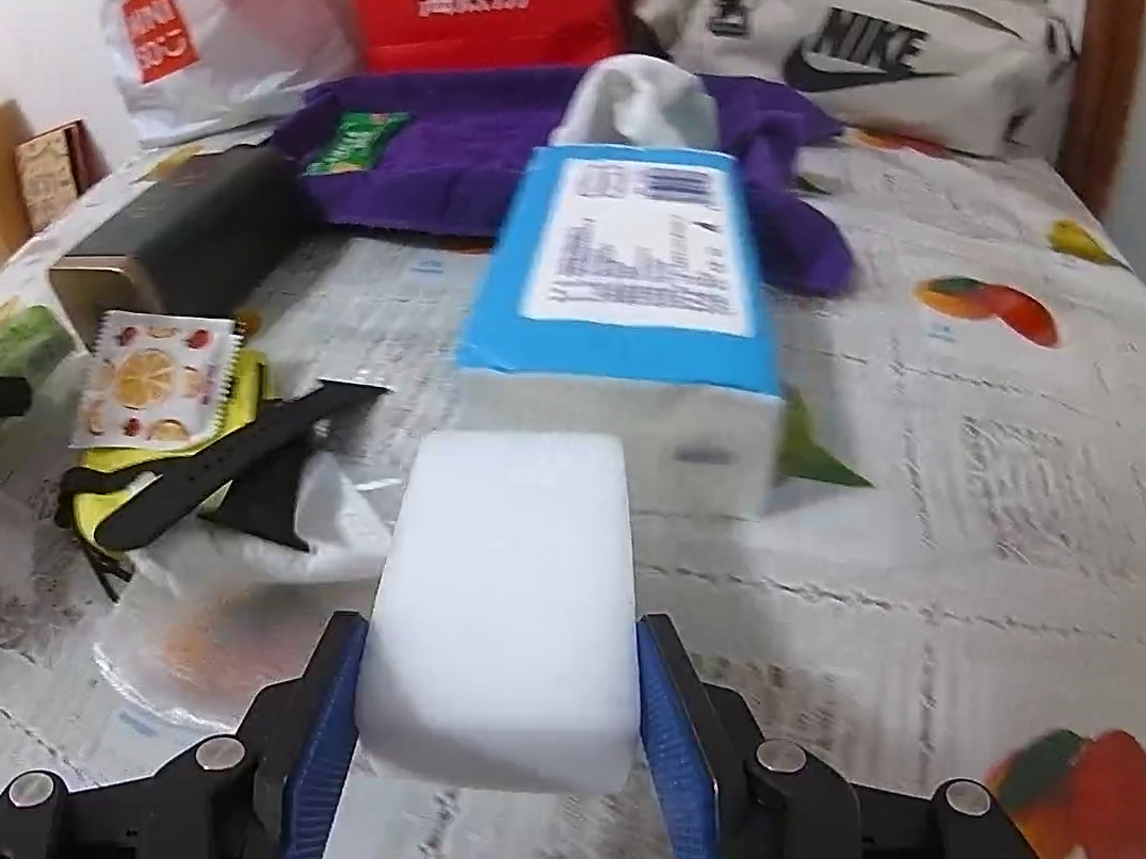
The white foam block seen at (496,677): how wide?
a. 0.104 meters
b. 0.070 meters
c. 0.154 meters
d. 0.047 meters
d
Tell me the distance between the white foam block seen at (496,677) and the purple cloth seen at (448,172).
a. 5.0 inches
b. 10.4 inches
b
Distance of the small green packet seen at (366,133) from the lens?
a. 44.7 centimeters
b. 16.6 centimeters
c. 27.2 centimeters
a
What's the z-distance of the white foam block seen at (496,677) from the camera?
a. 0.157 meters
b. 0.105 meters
b
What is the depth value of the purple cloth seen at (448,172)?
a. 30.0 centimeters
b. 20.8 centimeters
a
